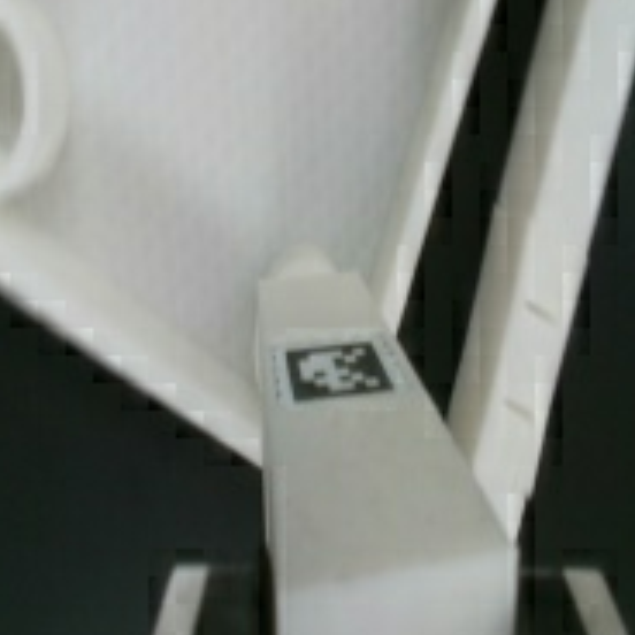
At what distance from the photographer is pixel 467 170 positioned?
7.80 inches

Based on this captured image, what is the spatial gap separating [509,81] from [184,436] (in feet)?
0.454

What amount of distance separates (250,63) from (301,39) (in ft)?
0.059

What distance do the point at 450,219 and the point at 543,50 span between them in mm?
45

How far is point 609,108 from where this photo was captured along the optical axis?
17.1 centimetres

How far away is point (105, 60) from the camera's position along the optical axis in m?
0.182

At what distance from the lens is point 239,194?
190 mm

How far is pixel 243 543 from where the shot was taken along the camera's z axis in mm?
208

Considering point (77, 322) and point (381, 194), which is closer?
point (77, 322)

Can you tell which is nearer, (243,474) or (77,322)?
(77,322)

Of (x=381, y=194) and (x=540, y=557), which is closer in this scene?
(x=381, y=194)

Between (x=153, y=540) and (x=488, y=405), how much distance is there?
0.123 metres

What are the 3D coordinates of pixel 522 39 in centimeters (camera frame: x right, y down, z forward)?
(7.4, -5.6, 19.4)

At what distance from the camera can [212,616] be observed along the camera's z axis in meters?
0.082

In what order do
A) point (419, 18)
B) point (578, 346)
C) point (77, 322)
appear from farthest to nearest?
1. point (578, 346)
2. point (419, 18)
3. point (77, 322)

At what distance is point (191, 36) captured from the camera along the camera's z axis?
0.183 meters

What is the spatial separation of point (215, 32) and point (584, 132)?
12.1 cm

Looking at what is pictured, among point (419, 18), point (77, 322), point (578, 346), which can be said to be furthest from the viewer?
point (578, 346)

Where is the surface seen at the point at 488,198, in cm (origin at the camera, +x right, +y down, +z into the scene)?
(6.4, -2.5, 20.0)

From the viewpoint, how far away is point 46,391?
7.70 inches

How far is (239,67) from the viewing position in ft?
0.608

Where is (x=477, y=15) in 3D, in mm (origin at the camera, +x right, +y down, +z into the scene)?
(51, -54, 171)

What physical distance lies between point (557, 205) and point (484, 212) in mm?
31
